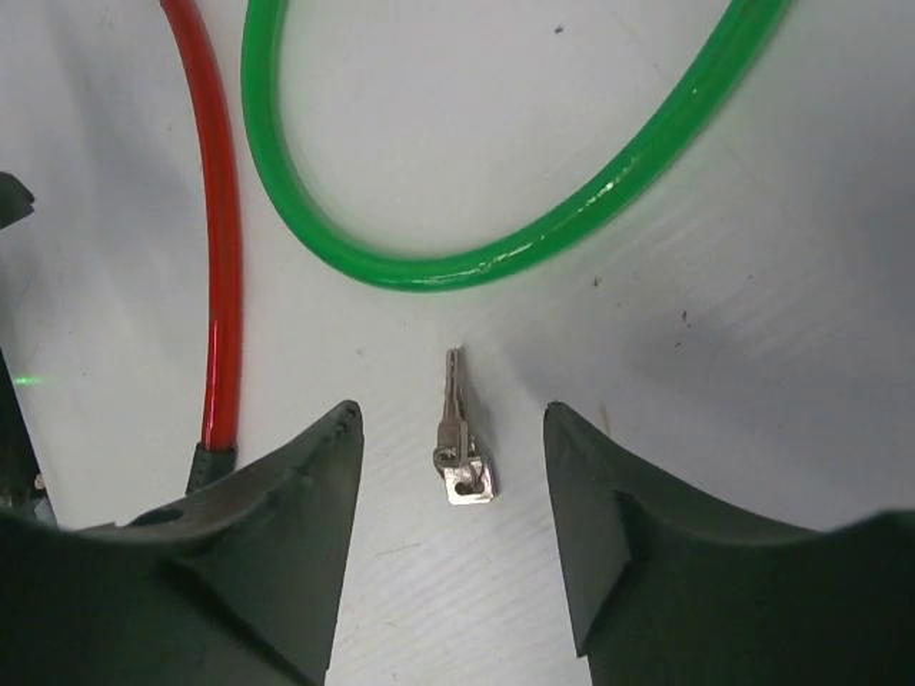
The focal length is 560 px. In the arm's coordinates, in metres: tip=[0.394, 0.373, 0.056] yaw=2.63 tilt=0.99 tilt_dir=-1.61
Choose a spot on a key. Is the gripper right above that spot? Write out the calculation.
Key: at (461, 446)
Going straight down, the gripper lands at: (519, 397)
Offset right in the image ≈ -0.017 m
Offset up in the image ≈ -0.016 m
Image right, in the arm's axes = (cos(yaw), sin(yaw)) = (cos(2.63), sin(2.63)) = (-0.872, 0.490)
Image up, in the arm's axes = (-sin(yaw), cos(yaw)) = (-0.490, -0.872)
Move = offset right · image right + offset up · image up = -0.017 · (-0.872, 0.490) + (-0.016) · (-0.490, -0.872) = (0.023, 0.006) m
New position = tip + move = (0.394, 0.373) + (0.023, 0.006) = (0.417, 0.379) m
Distance to move = √(0.023² + 0.006²) = 0.024 m
Lined up (within 0.02 m)? 0.024 ≥ 0.02, so no
